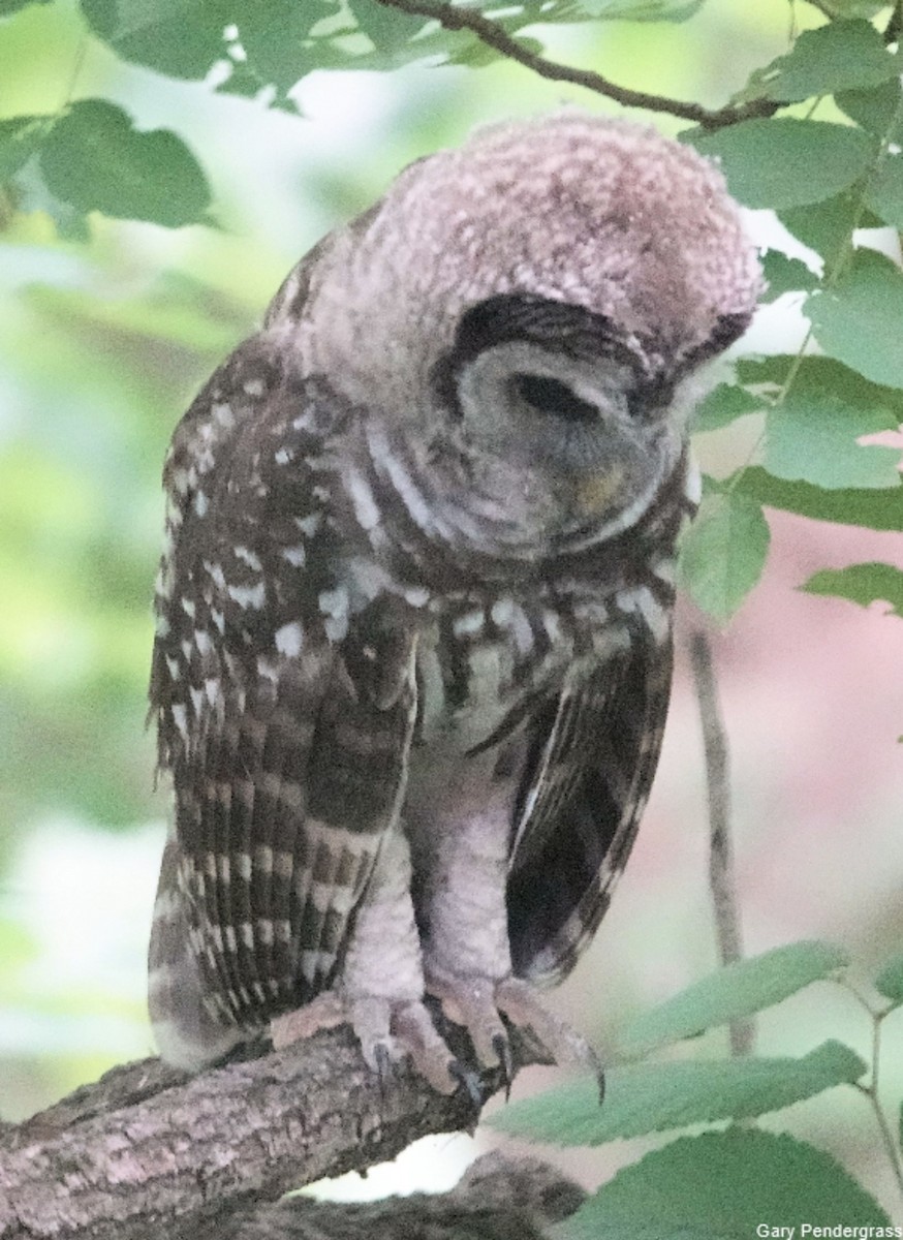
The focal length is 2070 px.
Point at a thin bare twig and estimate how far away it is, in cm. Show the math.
Position in the image: (719, 827)
Edges: (697, 630), (742, 1054)
Size in the image = sqrt((742 - 697)^2 + (1054 - 630)^2) = 426 px
Actual size: about 16.0 cm
Depth = focal length * actual size / size in the image = 2070 * 16.0 / 426 = 77.7 cm
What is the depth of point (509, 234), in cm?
46.1
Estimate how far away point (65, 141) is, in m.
0.613
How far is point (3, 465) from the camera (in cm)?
85.4
